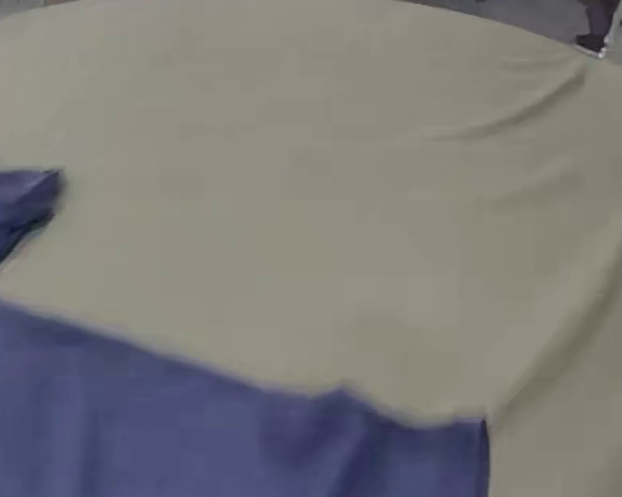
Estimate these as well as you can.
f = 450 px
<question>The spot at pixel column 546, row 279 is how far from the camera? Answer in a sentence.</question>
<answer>The image puts the spot at pixel column 546, row 279 at a depth of 28.9 centimetres.</answer>
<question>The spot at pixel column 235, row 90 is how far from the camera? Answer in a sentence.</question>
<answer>The image puts the spot at pixel column 235, row 90 at a depth of 48.2 centimetres.</answer>
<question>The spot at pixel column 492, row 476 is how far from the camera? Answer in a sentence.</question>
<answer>The image puts the spot at pixel column 492, row 476 at a depth of 18.5 centimetres.</answer>
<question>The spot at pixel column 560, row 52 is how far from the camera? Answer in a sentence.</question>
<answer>The image puts the spot at pixel column 560, row 52 at a depth of 79.7 centimetres.</answer>
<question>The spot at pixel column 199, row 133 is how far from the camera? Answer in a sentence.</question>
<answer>The image puts the spot at pixel column 199, row 133 at a depth of 40.7 centimetres.</answer>
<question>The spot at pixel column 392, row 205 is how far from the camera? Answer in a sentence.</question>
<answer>The image puts the spot at pixel column 392, row 205 at a depth of 33.4 centimetres.</answer>
